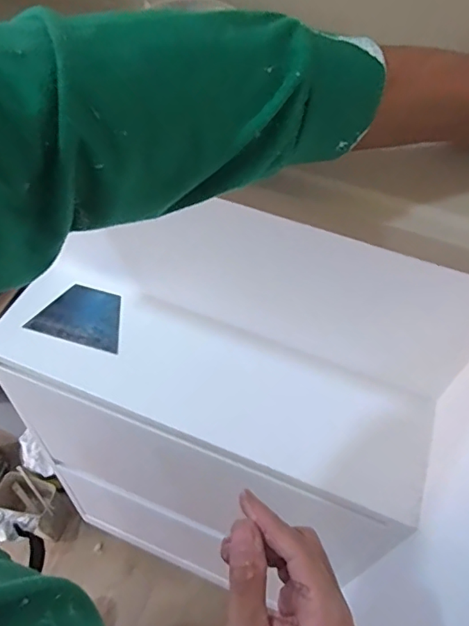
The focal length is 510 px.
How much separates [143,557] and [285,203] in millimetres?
1556

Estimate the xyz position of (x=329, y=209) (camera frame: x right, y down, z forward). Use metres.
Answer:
(0.060, -0.066, 0.327)

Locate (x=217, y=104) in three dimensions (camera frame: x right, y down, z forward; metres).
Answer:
(-0.007, -0.091, 0.222)

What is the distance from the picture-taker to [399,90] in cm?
25.4

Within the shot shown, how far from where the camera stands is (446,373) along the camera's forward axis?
71.6 centimetres

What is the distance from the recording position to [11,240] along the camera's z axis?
0.206 meters

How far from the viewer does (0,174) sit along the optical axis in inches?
7.45

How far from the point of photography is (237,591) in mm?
292

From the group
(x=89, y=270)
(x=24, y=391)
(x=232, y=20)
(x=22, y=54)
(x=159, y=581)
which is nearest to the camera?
(x=22, y=54)

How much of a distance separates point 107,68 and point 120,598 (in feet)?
5.594

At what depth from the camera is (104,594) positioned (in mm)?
1575

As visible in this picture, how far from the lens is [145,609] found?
1.554 meters

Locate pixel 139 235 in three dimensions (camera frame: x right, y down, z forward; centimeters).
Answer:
(-14.2, -11.6, 75.9)

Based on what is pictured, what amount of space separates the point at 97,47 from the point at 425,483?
0.600 meters

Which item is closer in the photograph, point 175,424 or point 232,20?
point 232,20

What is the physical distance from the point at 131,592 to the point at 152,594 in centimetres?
6.8

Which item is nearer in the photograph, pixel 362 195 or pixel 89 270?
pixel 362 195

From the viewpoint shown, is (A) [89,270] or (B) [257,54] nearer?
(B) [257,54]

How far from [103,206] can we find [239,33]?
10.0 centimetres

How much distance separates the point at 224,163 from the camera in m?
0.241

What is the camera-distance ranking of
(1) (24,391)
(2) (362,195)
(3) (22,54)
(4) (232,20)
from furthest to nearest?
(1) (24,391)
(2) (362,195)
(4) (232,20)
(3) (22,54)

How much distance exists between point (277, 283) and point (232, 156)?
1.863ft

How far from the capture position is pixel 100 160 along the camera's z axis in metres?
0.211
